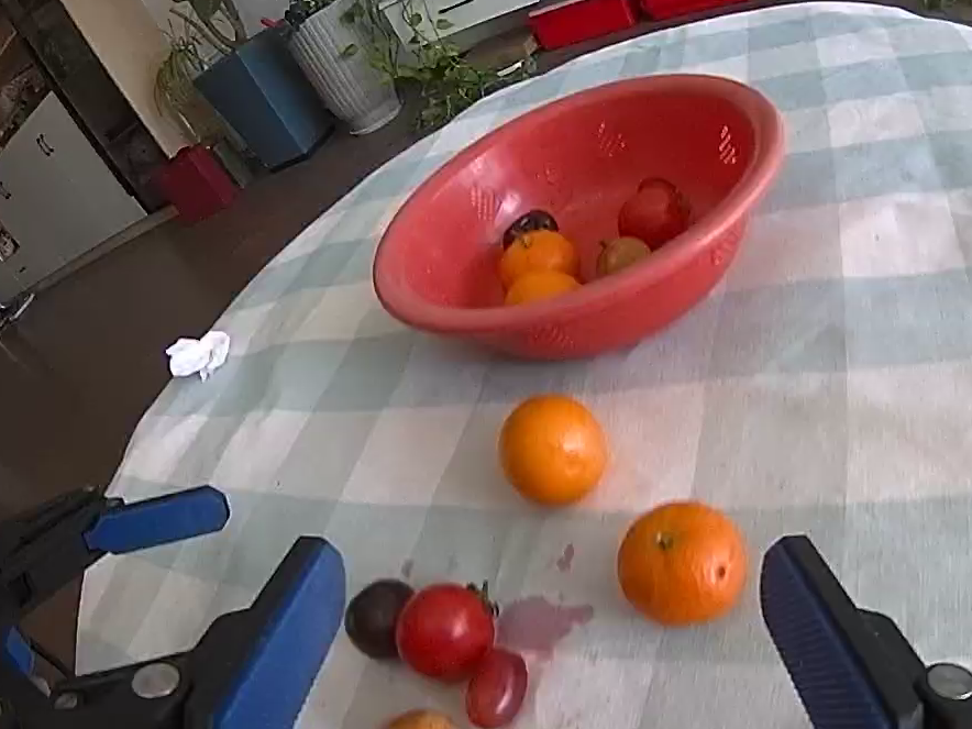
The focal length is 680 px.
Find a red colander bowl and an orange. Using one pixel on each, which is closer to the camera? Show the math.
Red colander bowl: pixel (581, 153), depth ≈ 36.7 cm
Orange: pixel (685, 560), depth ≈ 17.7 cm
Compare the depths: 17.7 < 36.7
Closer: orange
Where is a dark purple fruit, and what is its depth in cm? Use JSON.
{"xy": [373, 615], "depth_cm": 21.5}
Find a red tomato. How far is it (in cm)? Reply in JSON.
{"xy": [446, 630], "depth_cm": 19.7}
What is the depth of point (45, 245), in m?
3.531
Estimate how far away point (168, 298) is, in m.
2.219
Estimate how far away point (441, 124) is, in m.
2.031
